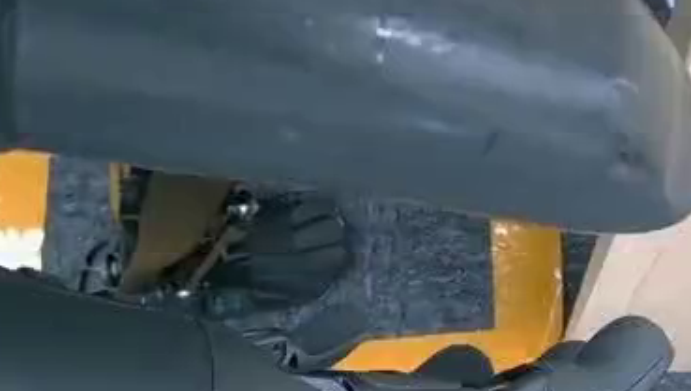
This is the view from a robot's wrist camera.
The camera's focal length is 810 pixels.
Q: Work out how far pixel (x=235, y=279) is from the camera's viewpoint.
A: 71.1 cm
B: 42.5 cm
A: A: 71.1 cm
Q: Work out how far pixel (x=420, y=330) is from the camera's viewpoint.
A: 33.1 cm
B: 7.6 cm
C: 69.1 cm
D: 15.9 cm
A: C: 69.1 cm
Q: Work out how far pixel (x=485, y=311) is from the camera's viewpoint.
A: 68.5 cm
B: 38.3 cm
A: A: 68.5 cm
Q: Work out how far pixel (x=394, y=231) is from the camera's viewpoint.
A: 34.8 cm
B: 7.9 cm
C: 73.0 cm
D: 16.6 cm
A: C: 73.0 cm
Q: How far are pixel (x=235, y=279) and pixel (x=420, y=330) from each other?
A: 16.4 cm
B: 9.1 cm
A: A: 16.4 cm
Q: Quick check: how far is pixel (x=394, y=231) from pixel (x=485, y=311)?
A: 18.3 cm
B: 11.1 cm
A: B: 11.1 cm
